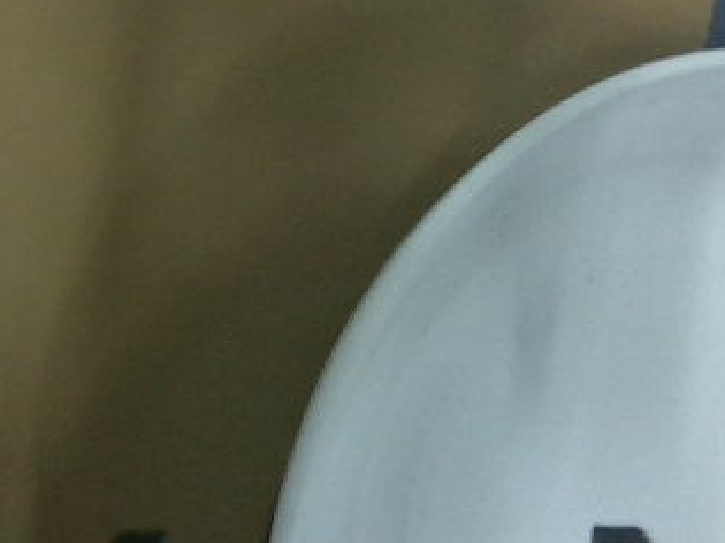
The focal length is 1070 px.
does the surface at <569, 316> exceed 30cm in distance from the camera no
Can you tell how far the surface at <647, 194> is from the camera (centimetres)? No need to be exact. Somewhere near 23cm.
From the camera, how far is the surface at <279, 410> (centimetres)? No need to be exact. Looks like 20cm.
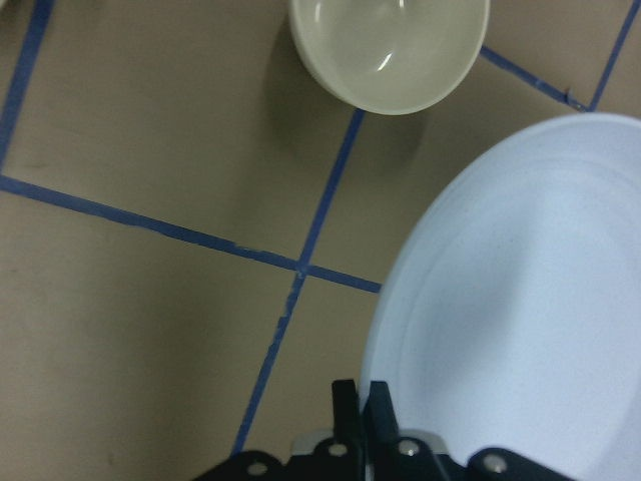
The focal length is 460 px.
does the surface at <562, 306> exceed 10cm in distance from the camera yes
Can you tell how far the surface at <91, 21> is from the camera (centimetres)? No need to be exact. Somewhere near 32cm.
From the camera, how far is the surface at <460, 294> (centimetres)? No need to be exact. Looks like 20cm.
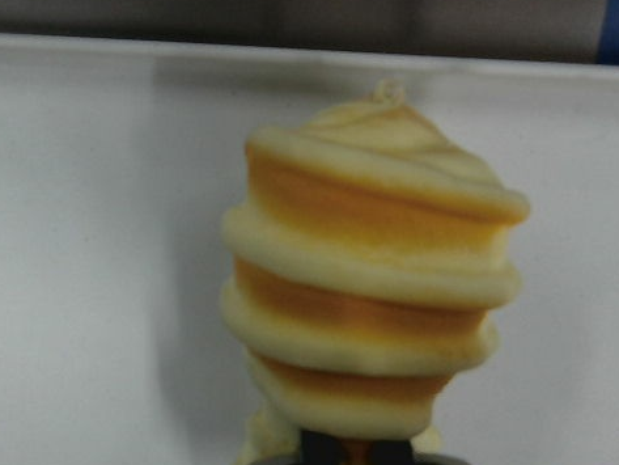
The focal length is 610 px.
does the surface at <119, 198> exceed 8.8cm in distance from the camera yes
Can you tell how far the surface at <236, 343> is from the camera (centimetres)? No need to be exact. Somewhere near 20cm.
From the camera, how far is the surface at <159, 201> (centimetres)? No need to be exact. Looks like 18cm.
